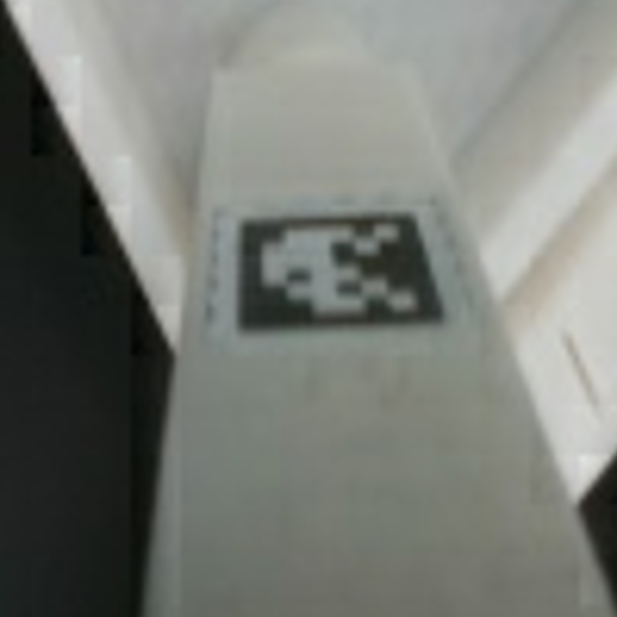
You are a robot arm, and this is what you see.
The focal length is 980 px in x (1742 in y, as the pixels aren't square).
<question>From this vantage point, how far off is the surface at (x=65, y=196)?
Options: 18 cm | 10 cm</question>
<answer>18 cm</answer>
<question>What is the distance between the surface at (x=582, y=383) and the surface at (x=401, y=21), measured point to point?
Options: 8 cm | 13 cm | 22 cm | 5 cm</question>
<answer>5 cm</answer>
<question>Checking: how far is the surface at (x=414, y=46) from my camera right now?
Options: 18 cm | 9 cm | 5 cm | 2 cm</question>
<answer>18 cm</answer>
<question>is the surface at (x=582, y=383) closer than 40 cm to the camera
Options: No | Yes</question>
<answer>Yes</answer>
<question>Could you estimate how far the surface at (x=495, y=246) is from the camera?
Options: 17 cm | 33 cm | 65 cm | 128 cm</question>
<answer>17 cm</answer>
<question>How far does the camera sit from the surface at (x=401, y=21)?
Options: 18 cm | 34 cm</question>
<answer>18 cm</answer>
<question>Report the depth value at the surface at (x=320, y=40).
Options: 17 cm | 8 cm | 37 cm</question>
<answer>17 cm</answer>
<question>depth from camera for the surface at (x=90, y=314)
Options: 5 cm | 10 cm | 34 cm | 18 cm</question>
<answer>18 cm</answer>
